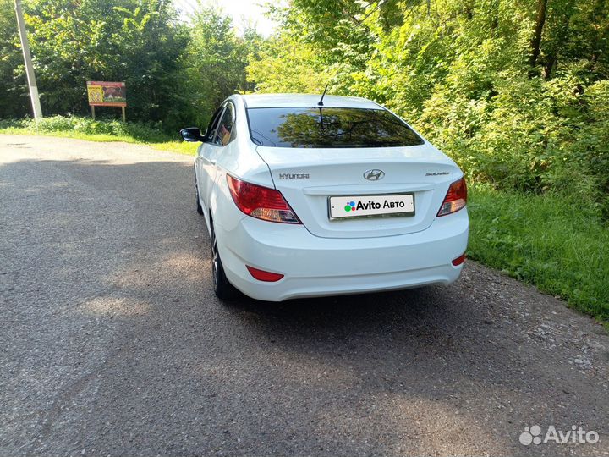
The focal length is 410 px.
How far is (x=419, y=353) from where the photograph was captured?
8.60ft

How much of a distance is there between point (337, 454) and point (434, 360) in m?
0.95

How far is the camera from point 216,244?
124 inches

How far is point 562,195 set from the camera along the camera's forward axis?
546cm

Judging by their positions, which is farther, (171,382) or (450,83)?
(450,83)

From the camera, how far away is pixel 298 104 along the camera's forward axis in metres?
3.49

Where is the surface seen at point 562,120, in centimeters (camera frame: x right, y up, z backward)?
(401, 168, -644)

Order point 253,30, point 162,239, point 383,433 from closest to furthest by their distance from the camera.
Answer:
point 383,433
point 162,239
point 253,30

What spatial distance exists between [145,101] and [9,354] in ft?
65.7

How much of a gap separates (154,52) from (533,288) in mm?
20373

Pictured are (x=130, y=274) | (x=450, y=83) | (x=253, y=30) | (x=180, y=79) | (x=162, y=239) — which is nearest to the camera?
(x=130, y=274)

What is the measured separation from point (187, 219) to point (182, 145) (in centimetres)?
851

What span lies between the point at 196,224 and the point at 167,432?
11.1ft

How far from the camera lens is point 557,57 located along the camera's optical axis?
9.44m

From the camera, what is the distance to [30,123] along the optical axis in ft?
57.1

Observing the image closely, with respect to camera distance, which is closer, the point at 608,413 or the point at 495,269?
the point at 608,413

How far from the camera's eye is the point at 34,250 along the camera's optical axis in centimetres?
420

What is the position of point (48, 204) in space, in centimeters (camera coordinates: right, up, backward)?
(-363, 34, -588)

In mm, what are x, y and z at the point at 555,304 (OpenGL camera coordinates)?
(2014, -608, -3324)

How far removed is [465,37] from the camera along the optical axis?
955cm

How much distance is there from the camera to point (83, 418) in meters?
2.04

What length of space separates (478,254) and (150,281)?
315 centimetres

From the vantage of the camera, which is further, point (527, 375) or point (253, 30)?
point (253, 30)
